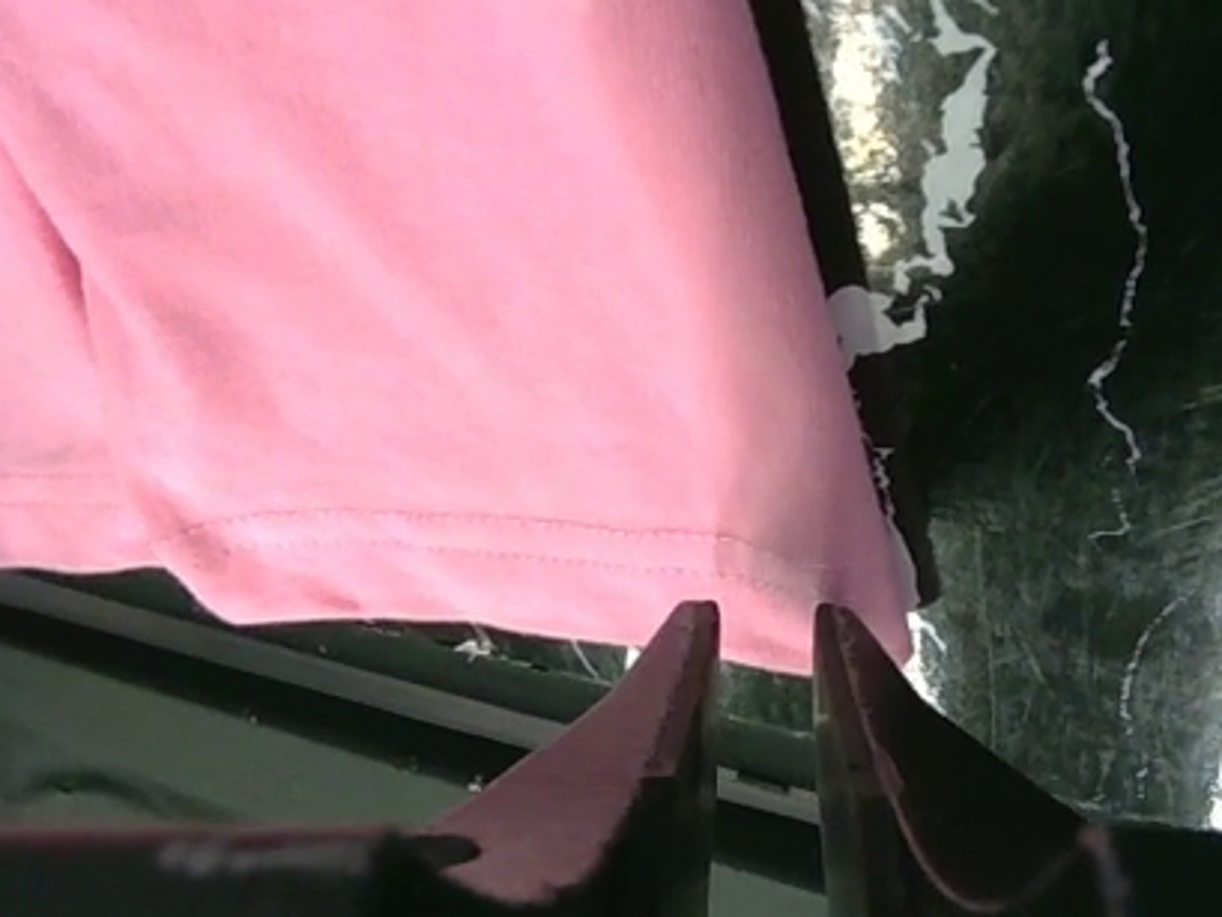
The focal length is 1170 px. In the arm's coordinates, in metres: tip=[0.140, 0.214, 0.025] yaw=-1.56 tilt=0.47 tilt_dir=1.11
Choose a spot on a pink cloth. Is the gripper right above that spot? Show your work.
Pink cloth: pixel (309, 231)
Spot straight below the gripper: (787, 595)
Error right in the picture ≈ -0.068 m
Error up in the picture ≈ 0.040 m
Picture right, in the arm's axes = (cos(yaw), sin(yaw)) = (cos(-1.56), sin(-1.56)) = (0.011, -1.000)
Picture up, in the arm's axes = (-sin(yaw), cos(yaw)) = (1.000, 0.011)
Move = error right · picture right + error up · picture up = -0.068 · (0.011, -1.000) + 0.040 · (1.000, 0.011) = (0.039, 0.068) m
Goal = tip + move = (0.140, 0.214) + (0.039, 0.068) = (0.179, 0.282) m
Distance to move = √(0.039² + 0.068²) = 0.078 m
Lined up (within 0.02 m)? 0.078 ≥ 0.02, so no
